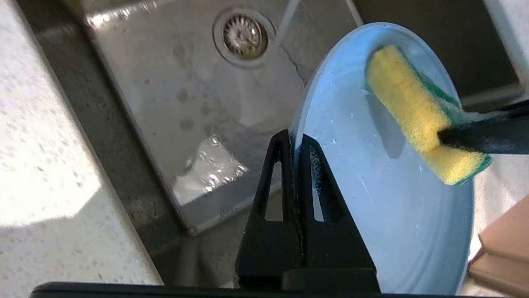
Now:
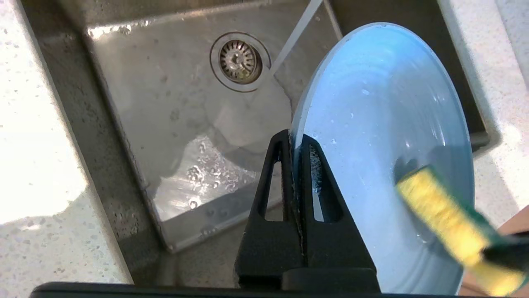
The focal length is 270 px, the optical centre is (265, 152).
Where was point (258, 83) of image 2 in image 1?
[265, 58]
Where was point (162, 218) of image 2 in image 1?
[180, 202]
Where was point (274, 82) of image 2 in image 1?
[281, 55]
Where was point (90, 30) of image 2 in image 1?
[89, 18]
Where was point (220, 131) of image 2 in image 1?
[231, 111]
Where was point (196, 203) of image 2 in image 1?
[213, 186]
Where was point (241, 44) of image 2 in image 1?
[243, 18]
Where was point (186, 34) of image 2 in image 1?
[186, 14]
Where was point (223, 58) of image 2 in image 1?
[227, 35]
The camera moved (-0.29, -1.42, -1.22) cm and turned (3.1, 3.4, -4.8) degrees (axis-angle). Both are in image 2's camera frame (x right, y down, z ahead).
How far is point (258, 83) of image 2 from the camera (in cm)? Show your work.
Same point in image 1: (265, 58)
Lens distortion: small
Without the rotation = (265, 58) rotated by (-3.1, -3.4, 4.8) degrees = (256, 74)
Parallax in y = 74 - 83 = -9 px, too small to triangulate
Depth by eye ≈ 50.1 cm
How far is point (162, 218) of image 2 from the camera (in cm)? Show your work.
Same point in image 1: (180, 202)
Lens distortion: small
Without the rotation = (180, 202) rotated by (-3.1, -3.4, 4.8) degrees = (156, 210)
Parallax in y = 210 - 218 = -8 px, too small to triangulate
Depth by eye ≈ 40.3 cm
